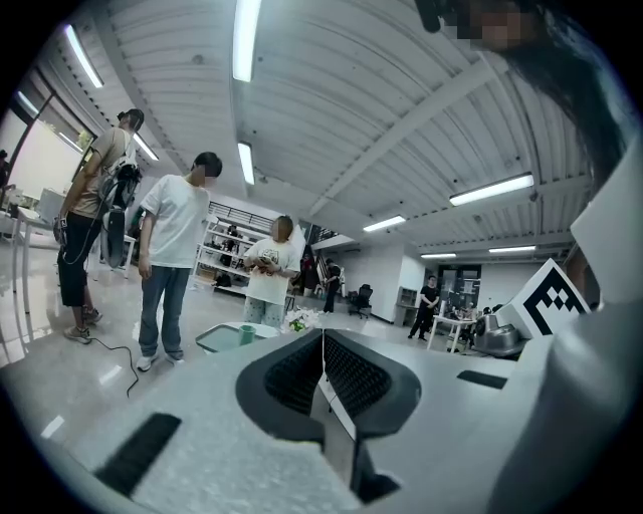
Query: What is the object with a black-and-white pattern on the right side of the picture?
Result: It is a white panel with a black-and-white square marker on it.
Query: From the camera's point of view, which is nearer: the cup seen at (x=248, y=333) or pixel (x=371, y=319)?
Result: cup seen at (x=248, y=333)
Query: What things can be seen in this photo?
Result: People, gripper jaws, tray, green cup, shelves, tables, ceiling lights, patterned marker
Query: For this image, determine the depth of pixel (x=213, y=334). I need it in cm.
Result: 54
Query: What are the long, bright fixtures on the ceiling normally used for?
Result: Lighting the room
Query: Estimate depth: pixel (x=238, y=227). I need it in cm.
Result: 385
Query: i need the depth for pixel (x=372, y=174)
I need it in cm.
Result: 231
